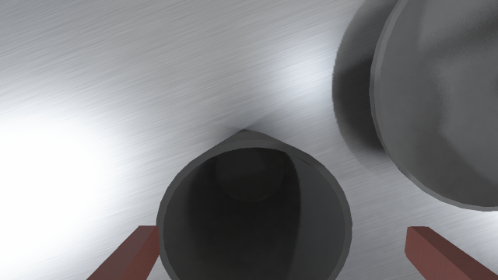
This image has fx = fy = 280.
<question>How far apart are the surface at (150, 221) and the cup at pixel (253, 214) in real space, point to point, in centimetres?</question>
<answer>8.3 cm</answer>
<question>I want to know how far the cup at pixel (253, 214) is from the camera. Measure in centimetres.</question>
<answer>19.0 cm</answer>
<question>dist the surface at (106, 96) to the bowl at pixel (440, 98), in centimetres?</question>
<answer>23.4 cm</answer>
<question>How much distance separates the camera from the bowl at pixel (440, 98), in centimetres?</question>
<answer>19.3 cm</answer>
